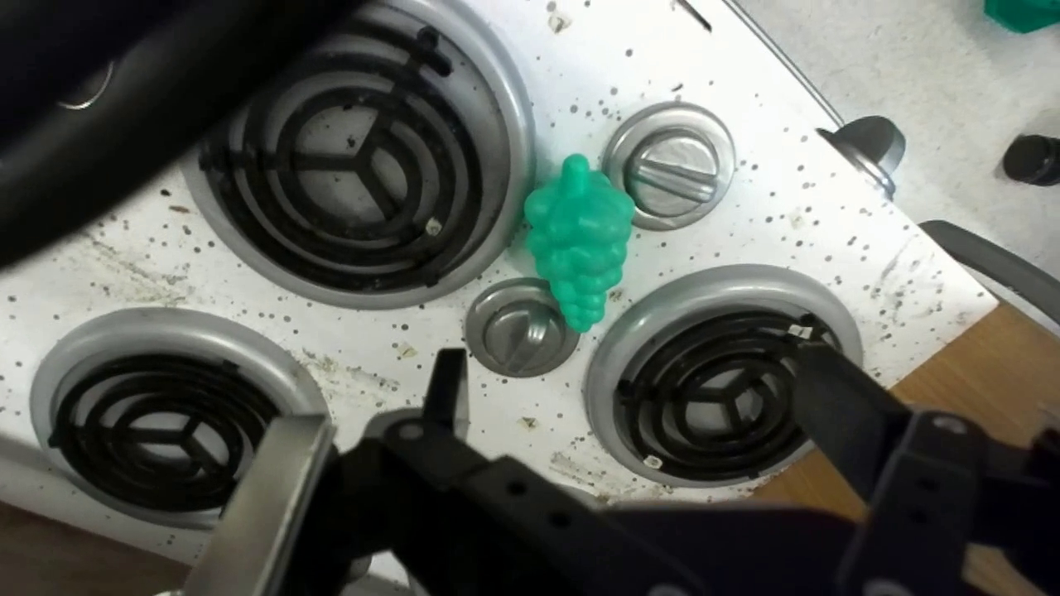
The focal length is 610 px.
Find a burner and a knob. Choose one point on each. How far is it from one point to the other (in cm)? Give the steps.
Burner: at (366, 170), depth ≈ 23.0 cm
Knob: at (667, 156), depth ≈ 22.7 cm
Offset in the image plane ≈ 11.4 cm
Depth offset = 23.0 - 22.7 = 0.3 cm
Straight-line distance = √(offset in the image plane² + depth offset²) = √(11.4² + 0.3²) = 11.4 cm
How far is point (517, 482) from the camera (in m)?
0.092
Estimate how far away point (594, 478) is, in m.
0.325
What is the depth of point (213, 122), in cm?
22.3
